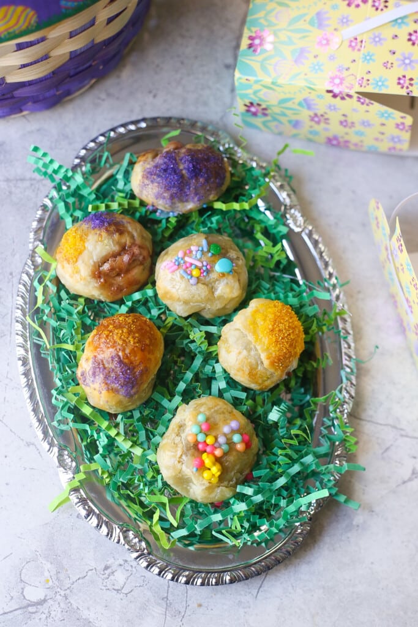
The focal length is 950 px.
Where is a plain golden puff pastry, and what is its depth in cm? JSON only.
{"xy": [207, 450], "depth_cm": 59.5}
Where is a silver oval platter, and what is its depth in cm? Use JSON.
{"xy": [66, 441], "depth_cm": 63.6}
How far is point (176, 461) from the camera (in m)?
0.597
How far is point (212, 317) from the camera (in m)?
0.641
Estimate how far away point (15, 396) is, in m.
0.672
